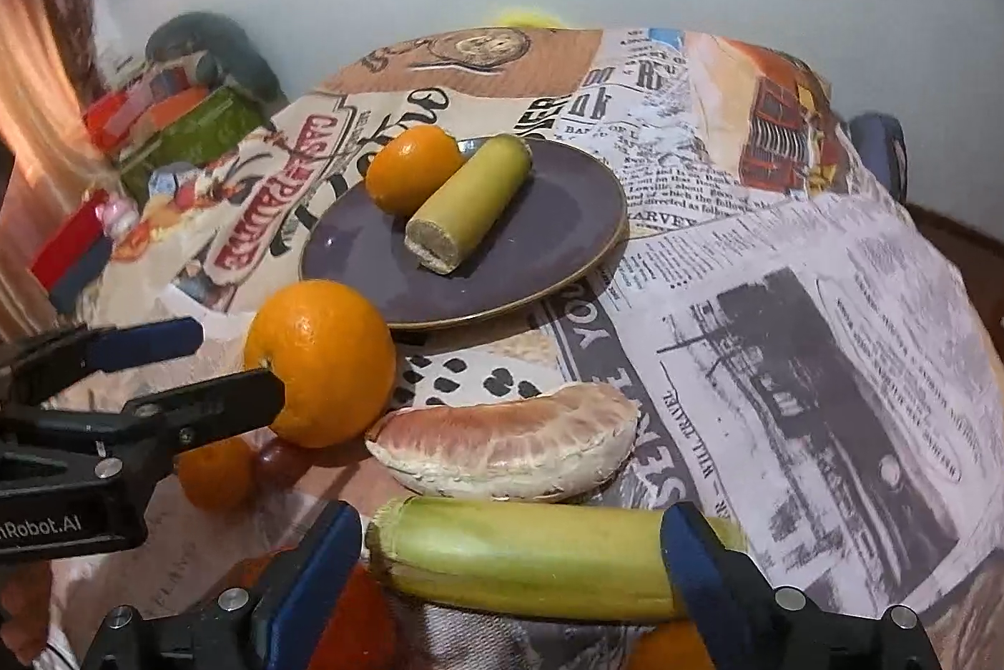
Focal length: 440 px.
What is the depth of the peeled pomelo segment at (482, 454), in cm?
16.2
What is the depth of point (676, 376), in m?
0.185
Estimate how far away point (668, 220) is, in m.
0.236
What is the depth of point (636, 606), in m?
0.112
